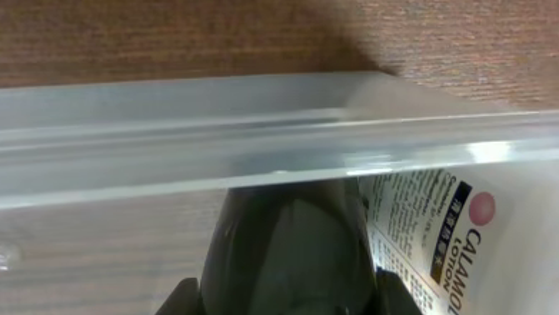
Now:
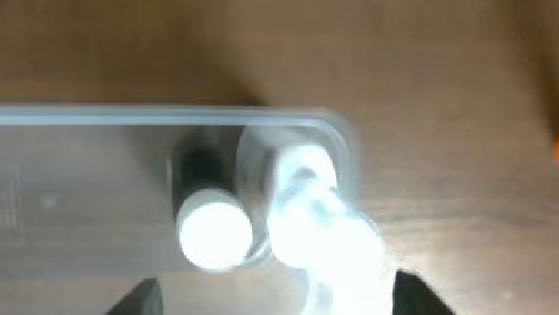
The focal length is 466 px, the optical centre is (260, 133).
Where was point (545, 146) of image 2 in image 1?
out of view
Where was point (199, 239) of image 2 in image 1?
out of view
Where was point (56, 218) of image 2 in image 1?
[21, 280]
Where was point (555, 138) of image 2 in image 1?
out of view
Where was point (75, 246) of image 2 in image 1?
out of view
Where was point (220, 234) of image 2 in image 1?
out of view
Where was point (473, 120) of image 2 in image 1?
out of view
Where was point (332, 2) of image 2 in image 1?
out of view
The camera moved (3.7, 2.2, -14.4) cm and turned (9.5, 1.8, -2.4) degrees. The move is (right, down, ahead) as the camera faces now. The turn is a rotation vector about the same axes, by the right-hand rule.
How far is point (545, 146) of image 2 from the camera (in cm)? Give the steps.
Same point in image 1: out of view, so can't triangulate
Estimated depth ≈ 36.6 cm
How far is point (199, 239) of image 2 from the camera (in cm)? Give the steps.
Same point in image 1: out of view, so can't triangulate
Estimated depth ≈ 19.9 cm
